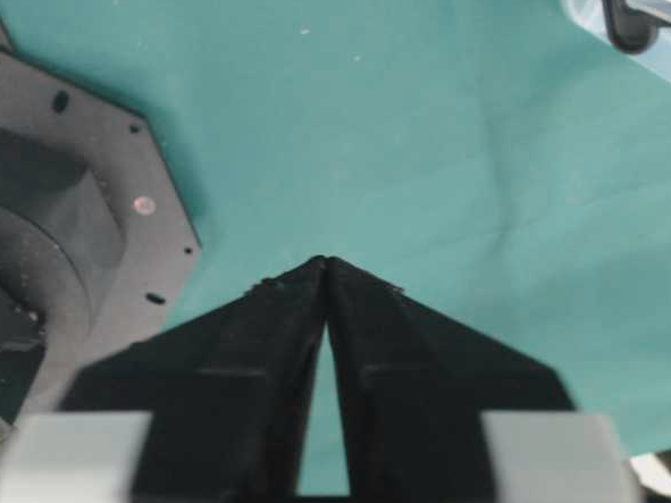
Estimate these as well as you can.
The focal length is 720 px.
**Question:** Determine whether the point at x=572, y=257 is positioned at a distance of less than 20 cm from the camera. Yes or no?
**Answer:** No

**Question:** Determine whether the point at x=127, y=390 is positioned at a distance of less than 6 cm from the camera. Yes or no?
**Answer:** No

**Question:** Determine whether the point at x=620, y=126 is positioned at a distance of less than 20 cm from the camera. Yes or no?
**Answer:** No

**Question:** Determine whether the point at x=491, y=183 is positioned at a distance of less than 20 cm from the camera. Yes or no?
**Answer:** No

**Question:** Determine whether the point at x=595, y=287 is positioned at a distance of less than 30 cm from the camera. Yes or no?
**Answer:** No

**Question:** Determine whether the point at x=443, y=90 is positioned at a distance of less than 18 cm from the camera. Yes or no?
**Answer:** No

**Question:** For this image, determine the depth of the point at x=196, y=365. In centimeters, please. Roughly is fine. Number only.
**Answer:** 10

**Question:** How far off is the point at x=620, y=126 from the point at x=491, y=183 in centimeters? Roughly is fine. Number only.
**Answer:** 8

